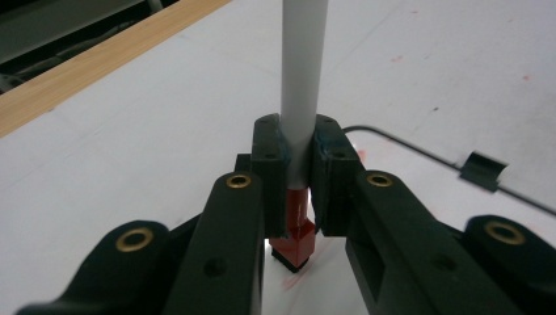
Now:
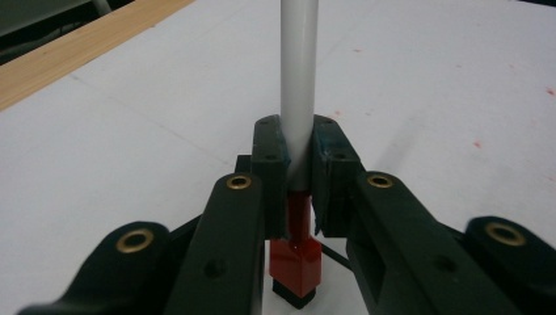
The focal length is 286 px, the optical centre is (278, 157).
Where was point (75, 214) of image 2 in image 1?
[201, 122]
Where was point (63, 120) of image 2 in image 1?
[178, 64]
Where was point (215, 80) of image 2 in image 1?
hidden
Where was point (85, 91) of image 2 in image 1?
[191, 45]
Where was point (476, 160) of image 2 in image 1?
[525, 89]
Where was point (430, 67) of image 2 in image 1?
[483, 23]
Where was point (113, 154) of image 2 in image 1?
[222, 85]
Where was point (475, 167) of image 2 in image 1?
[524, 94]
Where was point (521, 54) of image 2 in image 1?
out of view
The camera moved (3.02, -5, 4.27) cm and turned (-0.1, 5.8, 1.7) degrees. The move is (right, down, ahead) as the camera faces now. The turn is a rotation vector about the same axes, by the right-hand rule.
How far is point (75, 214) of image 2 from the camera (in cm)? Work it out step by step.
Match in image 1: (201, 122)
Lens distortion: small
With the camera's turn undone = (201, 122) rotated by (0.1, -5.8, -1.7) degrees = (168, 123)
Disparity in x = 168 - 75 = 93 px
Pixels from centre = 168 - 278 = -110 px
Depth = (focal length * move right - pixels from centre * move ahead) / disparity = (286 * 3.02 - (-110) * 4.27) / 93 = (863.72 - (-469.7)) / 93 = 1333.42 / 93 = 14.3 cm
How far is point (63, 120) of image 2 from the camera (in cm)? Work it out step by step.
Match in image 1: (178, 64)
Lens distortion: small
With the camera's turn undone = (178, 64) rotated by (0.1, -5.8, -1.7) degrees = (141, 63)
Disparity in x = 141 - 63 = 78 px
Pixels from centre = 141 - 278 = -137 px
Depth = (focal length * move right - pixels from centre * move ahead) / disparity = (286 * 3.02 - (-137) * 4.27) / 78 = (863.72 - (-584.99)) / 78 = 1448.71 / 78 = 18.6 cm
